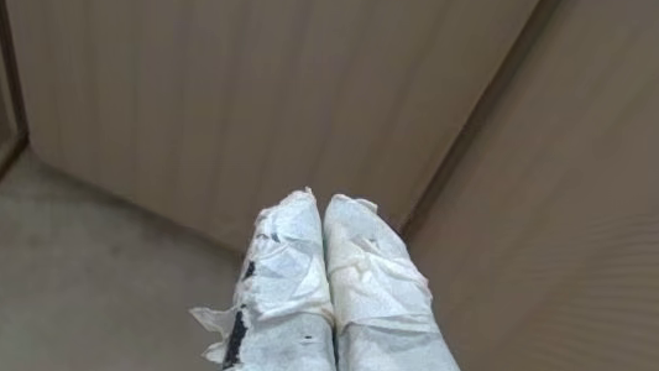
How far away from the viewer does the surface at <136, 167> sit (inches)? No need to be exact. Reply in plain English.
The estimated depth of the surface at <136, 167> from the camera is 34 in.
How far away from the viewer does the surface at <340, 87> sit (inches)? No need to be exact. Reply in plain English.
The estimated depth of the surface at <340, 87> from the camera is 26 in.
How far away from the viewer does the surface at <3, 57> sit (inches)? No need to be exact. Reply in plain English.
The estimated depth of the surface at <3, 57> from the camera is 33 in.
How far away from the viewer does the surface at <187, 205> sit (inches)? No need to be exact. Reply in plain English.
The estimated depth of the surface at <187, 205> from the camera is 35 in.
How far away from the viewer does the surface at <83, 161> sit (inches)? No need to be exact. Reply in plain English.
The estimated depth of the surface at <83, 161> from the camera is 35 in.
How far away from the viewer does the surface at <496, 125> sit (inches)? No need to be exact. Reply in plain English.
The estimated depth of the surface at <496, 125> from the camera is 23 in.
